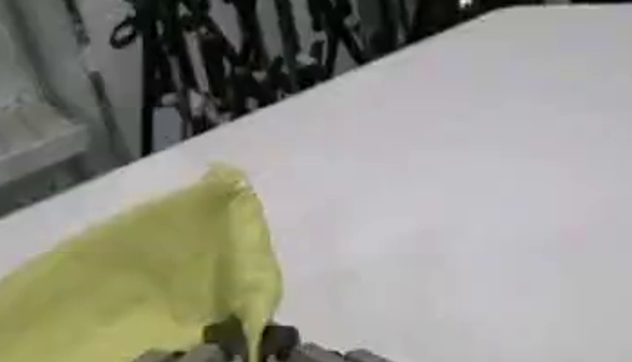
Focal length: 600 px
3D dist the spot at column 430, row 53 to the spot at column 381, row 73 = 0.064 m
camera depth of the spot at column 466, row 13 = 1.310 m
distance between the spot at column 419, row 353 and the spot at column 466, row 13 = 1.174 m
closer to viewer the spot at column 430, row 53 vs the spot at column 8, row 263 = the spot at column 8, row 263
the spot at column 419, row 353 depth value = 0.244 m
